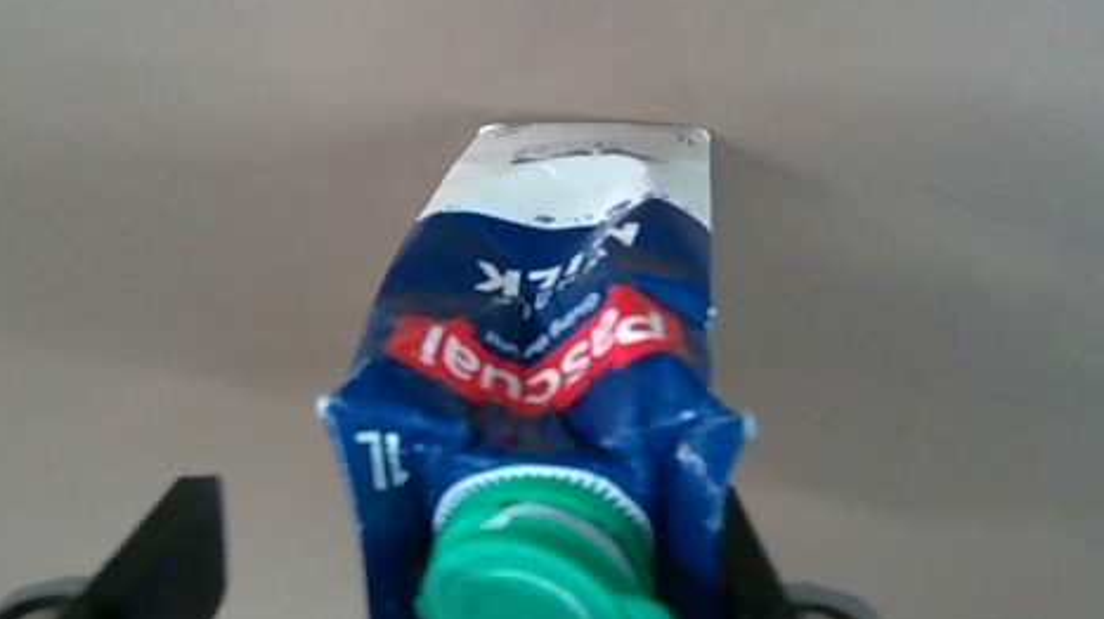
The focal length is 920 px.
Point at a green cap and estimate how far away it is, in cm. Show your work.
Position in the image: (535, 606)
Opposite edges: (419, 594), (651, 594)
Apparent span = 651 - 419 = 232 px
Physical span ≈ 3.1 cm
Depth = focal length * physical span / apparent span = 920 * 3.1 / 232 = 12.3 cm
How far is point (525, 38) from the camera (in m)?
0.290
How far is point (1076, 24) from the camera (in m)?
0.272
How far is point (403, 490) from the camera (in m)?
0.126
